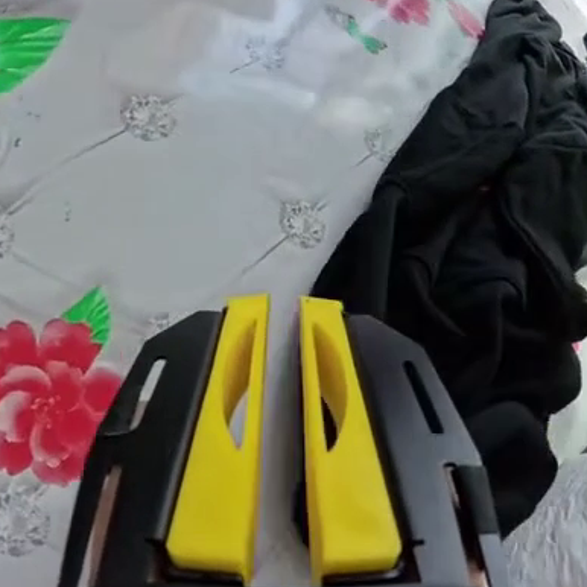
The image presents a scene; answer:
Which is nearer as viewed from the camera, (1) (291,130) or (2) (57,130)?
(2) (57,130)

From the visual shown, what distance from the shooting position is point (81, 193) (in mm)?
229

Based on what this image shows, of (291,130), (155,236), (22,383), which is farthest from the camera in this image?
(291,130)

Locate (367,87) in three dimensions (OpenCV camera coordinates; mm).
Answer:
(71, -199, 383)

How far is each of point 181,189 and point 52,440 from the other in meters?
0.17

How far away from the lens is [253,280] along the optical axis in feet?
0.90

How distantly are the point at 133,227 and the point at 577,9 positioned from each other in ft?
5.79

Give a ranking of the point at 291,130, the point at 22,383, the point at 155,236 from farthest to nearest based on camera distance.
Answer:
the point at 291,130
the point at 155,236
the point at 22,383

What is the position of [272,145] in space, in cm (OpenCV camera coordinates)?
(-1.5, -11.0, 30.8)

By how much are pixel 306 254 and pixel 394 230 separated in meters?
0.07

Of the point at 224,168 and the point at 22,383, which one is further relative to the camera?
the point at 224,168

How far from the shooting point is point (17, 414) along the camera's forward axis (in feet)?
0.61

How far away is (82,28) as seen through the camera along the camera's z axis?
0.25m

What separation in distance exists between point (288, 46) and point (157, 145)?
16.9cm

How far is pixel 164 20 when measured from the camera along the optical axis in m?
0.28

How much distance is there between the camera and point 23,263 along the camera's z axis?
0.20 meters

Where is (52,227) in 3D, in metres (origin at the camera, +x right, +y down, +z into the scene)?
(-0.136, -0.037, 0.217)

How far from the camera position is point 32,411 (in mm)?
191

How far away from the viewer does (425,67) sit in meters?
0.45

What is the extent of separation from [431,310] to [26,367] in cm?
26.3

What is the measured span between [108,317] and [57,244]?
5.1 cm

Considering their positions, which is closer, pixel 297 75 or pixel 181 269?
pixel 181 269

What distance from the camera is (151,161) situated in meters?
0.26
